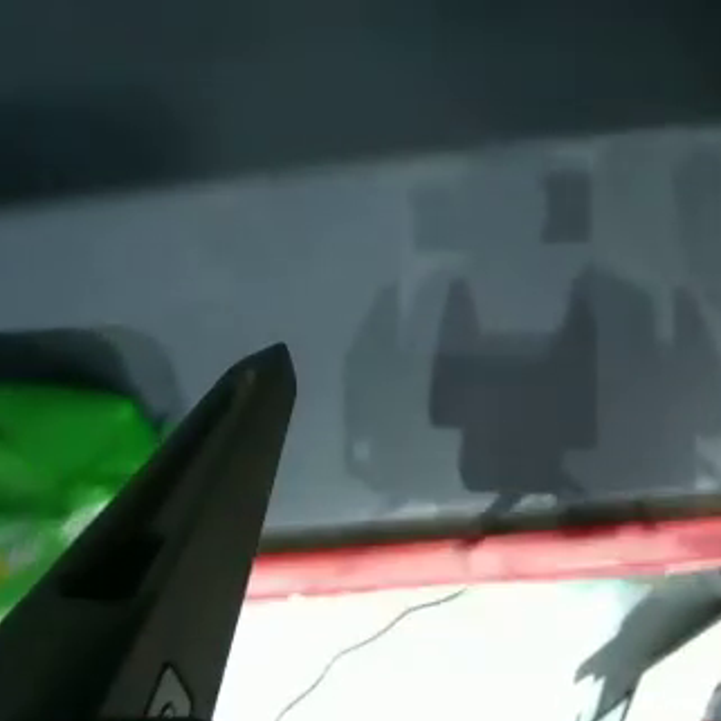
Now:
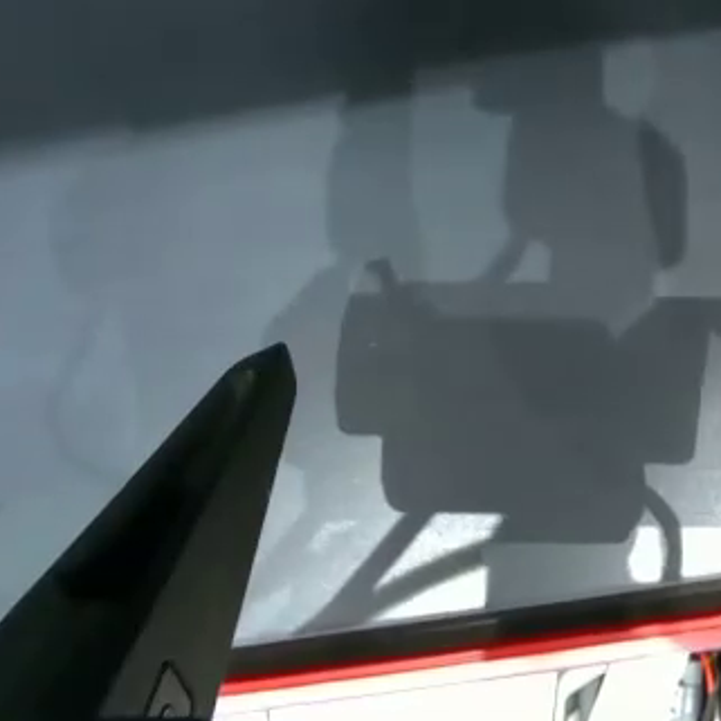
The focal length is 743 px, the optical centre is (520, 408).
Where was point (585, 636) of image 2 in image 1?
[620, 526]
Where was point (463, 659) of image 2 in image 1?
[532, 536]
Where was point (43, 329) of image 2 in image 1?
[257, 291]
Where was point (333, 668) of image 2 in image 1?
[437, 538]
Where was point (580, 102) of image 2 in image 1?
[633, 164]
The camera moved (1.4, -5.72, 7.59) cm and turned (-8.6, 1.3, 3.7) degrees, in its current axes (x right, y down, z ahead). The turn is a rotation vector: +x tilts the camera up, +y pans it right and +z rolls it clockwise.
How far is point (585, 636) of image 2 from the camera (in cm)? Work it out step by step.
In image 1: (620, 526)
Lens distortion: small
Corrected for the turn = (620, 526) rotated by (8.6, -1.3, -3.7) degrees = (606, 407)
Parallax in y = 407 - 636 = -229 px
Pixels from centre = 407 - 408 = -1 px
Depth = (focal length · move down - pixels from centre · move ahead) / parallax = (743 · (-5.72) - (-1) · 7.59) / (-229) = (-4249.96 - (-7.59)) / (-229) = -4242.37 / (-229) = 18.5 cm
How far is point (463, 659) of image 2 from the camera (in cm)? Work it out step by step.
In image 1: (532, 536)
Lens distortion: small
Corrected for the turn = (532, 536) rotated by (8.6, -1.3, -3.7) degrees = (520, 423)
Parallax in y = 423 - 659 = -236 px
Pixels from centre = 423 - 408 = 15 px
Depth = (focal length · move down - pixels from centre · move ahead) / parallax = (743 · (-5.72) - 15 · 7.59) / (-236) = (-4249.96 - 113.85) / (-236) = -4363.81 / (-236) = 18.5 cm
